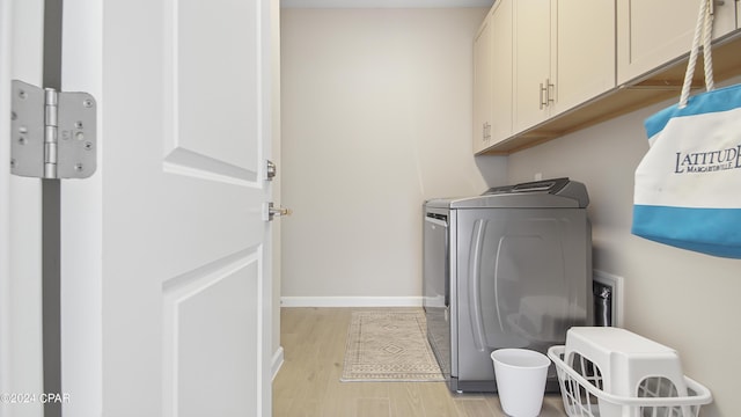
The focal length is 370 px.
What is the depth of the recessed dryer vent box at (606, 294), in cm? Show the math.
Opposite edges: (607, 272), (607, 326)
Actual size ≈ 24.8 cm
Size in the image = 326 − 272 = 54 px
Depth = focal length × actual size / size in the image = 370 × 24.8 / 54 = 169.9 cm
